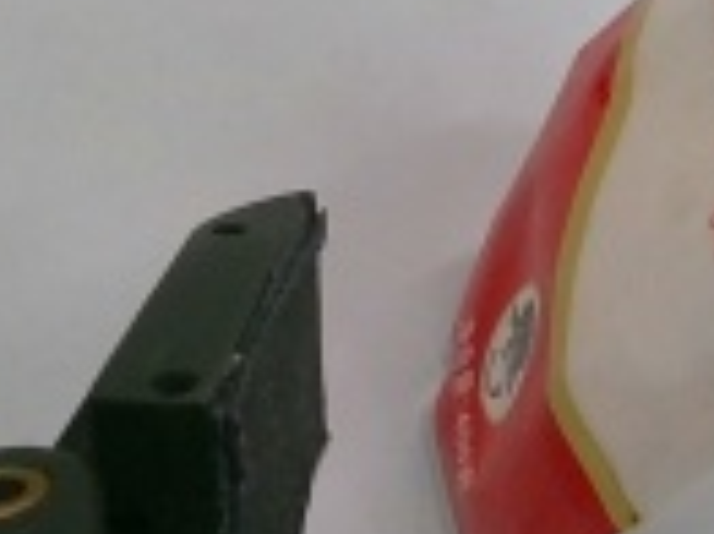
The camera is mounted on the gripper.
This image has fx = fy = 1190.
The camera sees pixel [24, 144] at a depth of 22.1 cm.
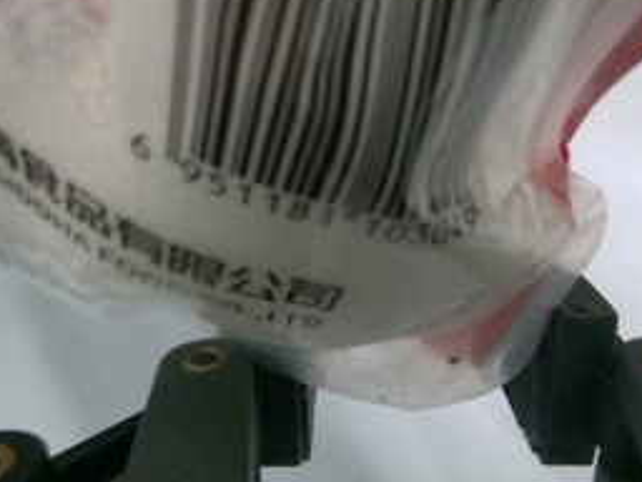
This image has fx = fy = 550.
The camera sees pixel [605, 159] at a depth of 20.7 cm.
